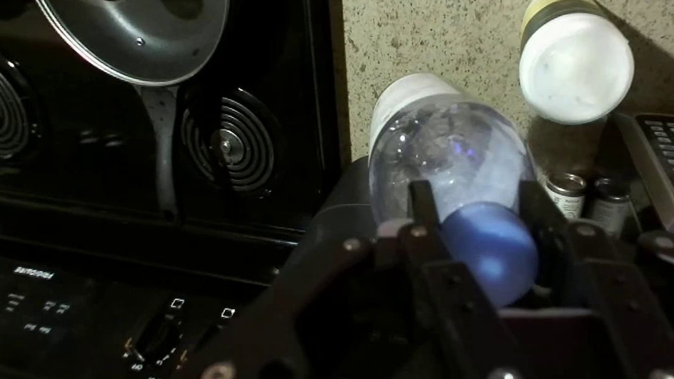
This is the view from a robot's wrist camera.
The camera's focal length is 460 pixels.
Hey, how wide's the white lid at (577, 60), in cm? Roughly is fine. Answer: Probably around 8 cm.
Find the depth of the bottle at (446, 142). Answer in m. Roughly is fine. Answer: It's about 0.19 m away.
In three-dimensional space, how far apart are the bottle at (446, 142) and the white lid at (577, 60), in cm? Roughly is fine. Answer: Somewhere around 21 cm.
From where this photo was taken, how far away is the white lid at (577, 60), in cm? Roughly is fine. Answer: Around 35 cm.
